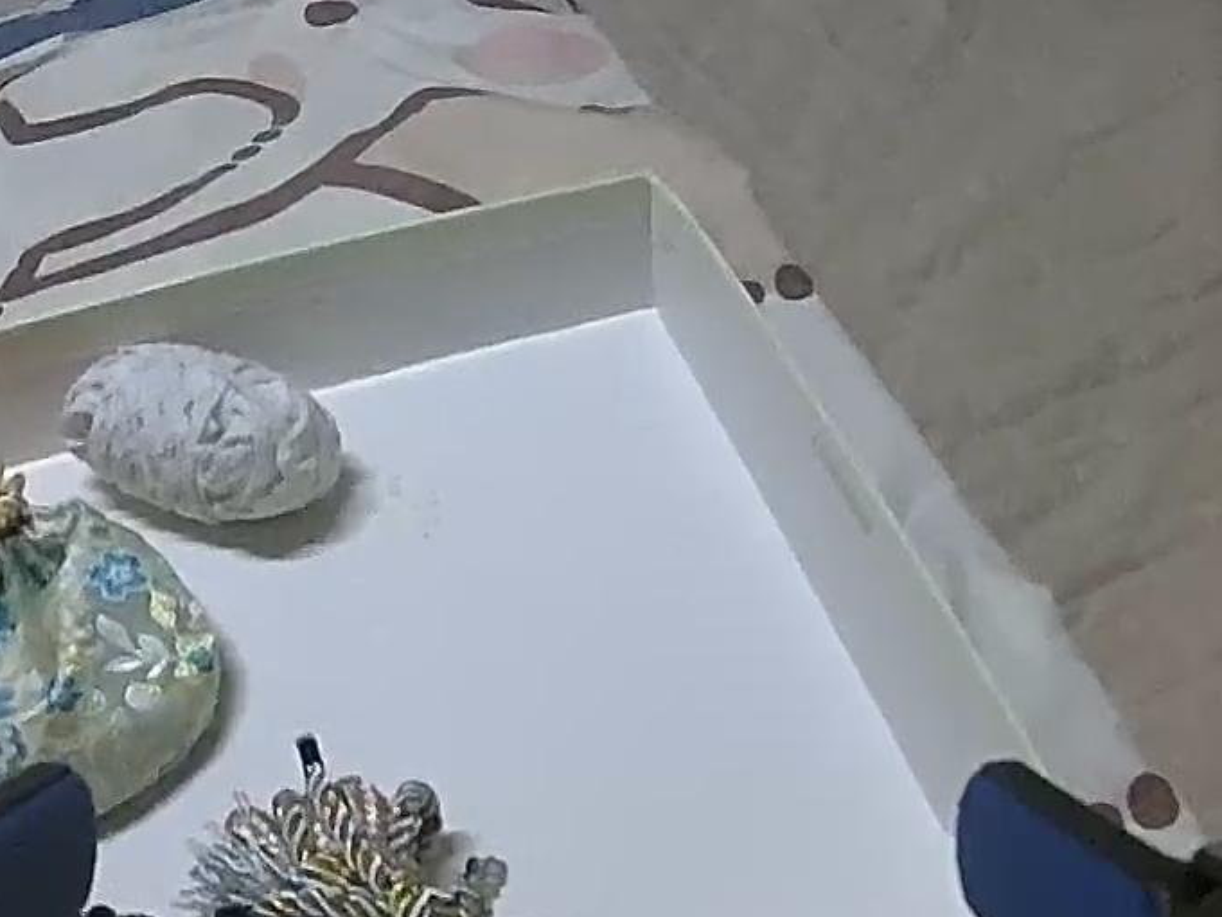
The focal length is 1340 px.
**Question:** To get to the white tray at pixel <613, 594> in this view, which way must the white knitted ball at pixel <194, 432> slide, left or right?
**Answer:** right

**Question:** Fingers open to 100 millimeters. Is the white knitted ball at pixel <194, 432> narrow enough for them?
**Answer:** yes

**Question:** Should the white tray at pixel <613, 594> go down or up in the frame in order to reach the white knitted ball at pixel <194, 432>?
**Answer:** up

